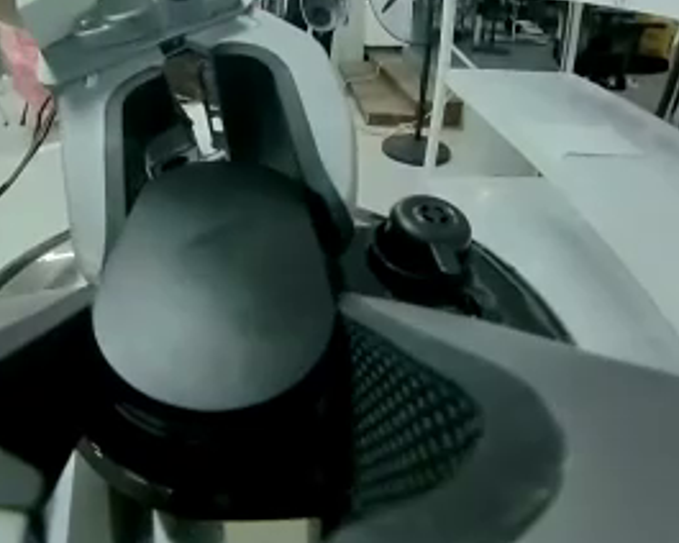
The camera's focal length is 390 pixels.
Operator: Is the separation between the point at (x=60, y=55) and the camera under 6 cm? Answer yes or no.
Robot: no
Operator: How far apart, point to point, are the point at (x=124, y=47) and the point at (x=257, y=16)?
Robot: 6.2 cm
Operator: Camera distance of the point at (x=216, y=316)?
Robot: 8.1 cm
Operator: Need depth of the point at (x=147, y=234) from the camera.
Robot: 8.9 cm
